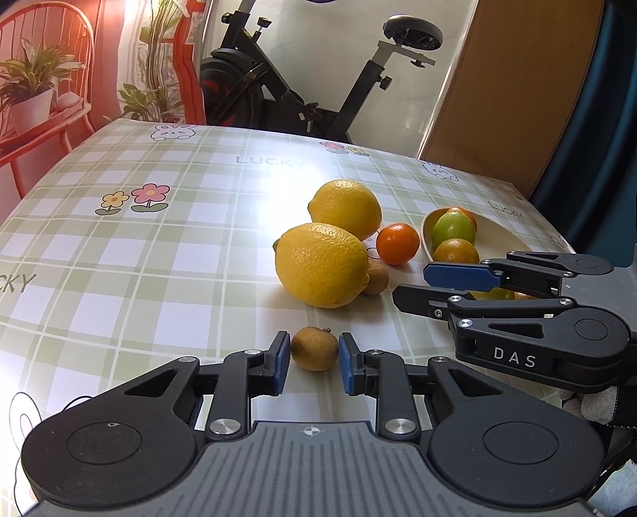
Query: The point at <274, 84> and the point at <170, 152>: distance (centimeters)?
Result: Approx. 83.3 cm
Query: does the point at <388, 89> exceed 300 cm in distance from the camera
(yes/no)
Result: No
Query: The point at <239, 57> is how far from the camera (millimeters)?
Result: Approx. 910 mm
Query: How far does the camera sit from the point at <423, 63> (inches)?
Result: Approx. 31.2 in
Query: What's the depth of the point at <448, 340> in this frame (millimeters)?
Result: Approx. 211 mm
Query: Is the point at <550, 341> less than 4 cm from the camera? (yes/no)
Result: No
